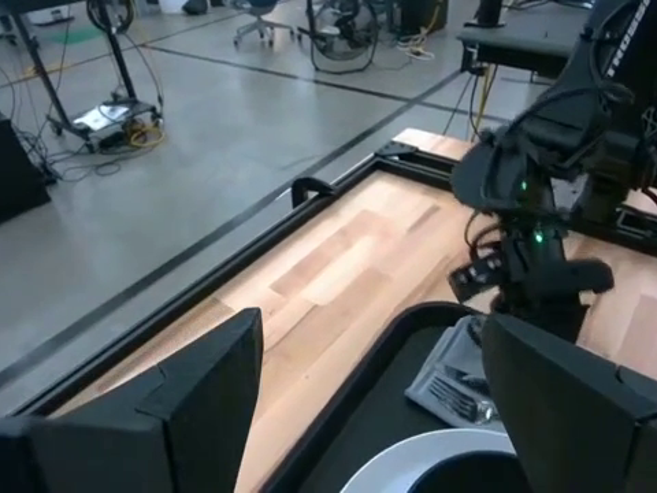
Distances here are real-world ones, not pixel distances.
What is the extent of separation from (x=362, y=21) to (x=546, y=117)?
479.5 cm

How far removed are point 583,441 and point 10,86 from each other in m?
4.814

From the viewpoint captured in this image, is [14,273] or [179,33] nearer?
[14,273]

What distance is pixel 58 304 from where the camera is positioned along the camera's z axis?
2.003 m

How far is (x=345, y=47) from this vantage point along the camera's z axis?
485.1 centimetres

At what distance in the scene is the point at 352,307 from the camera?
563 millimetres

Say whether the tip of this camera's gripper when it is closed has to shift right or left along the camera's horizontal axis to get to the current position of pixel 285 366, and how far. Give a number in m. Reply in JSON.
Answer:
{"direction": "left", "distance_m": 0.060}

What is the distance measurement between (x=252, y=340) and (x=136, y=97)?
406.8cm

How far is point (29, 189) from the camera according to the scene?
2730 mm

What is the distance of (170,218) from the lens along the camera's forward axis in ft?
8.169

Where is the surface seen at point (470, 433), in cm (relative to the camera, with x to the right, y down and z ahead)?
(13.0, 17.2, 40.3)

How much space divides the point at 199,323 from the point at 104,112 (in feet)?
11.438

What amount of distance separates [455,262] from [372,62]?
166.64 inches

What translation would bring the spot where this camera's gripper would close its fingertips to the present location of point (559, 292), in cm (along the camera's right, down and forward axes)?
(18.2, 1.8, 25.9)

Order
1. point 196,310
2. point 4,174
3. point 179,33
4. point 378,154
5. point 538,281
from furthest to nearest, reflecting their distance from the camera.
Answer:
point 179,33
point 4,174
point 378,154
point 196,310
point 538,281

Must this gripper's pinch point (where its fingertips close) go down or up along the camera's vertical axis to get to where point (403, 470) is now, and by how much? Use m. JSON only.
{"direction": "down", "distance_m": 0.177}

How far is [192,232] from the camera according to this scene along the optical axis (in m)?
2.372

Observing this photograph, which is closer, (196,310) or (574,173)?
(574,173)

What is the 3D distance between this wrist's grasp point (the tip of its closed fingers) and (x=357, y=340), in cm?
42.4

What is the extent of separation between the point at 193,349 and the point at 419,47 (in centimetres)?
517.0

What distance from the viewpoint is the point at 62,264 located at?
2.224 meters

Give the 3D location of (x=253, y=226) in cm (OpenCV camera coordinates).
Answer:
(-39.9, -10.6, 238.7)

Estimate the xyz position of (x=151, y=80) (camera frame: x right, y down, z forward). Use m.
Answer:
(-1.674, -1.570, 4.202)

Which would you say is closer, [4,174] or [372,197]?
[372,197]

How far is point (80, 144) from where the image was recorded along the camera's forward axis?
330.9 centimetres

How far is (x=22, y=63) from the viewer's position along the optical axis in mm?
4003

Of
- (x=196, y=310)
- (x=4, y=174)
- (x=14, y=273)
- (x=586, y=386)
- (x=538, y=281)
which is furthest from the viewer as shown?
(x=4, y=174)
